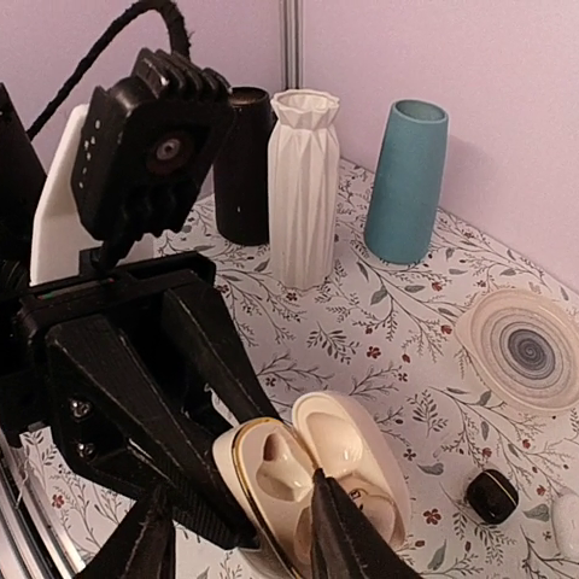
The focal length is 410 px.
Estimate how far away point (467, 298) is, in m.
0.495
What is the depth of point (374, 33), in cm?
55.6
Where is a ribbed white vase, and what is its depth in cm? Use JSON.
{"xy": [303, 150], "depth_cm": 38.9}
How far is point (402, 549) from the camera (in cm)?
29.6
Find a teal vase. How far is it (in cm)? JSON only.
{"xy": [410, 165], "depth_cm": 43.9}
